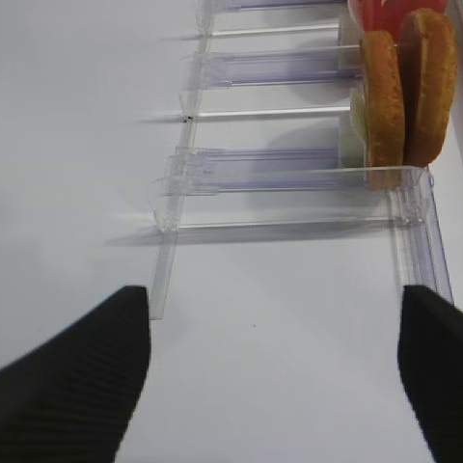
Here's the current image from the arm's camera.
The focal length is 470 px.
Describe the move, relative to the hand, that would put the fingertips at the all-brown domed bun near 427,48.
84 mm to the right, 57 mm up and 166 mm forward

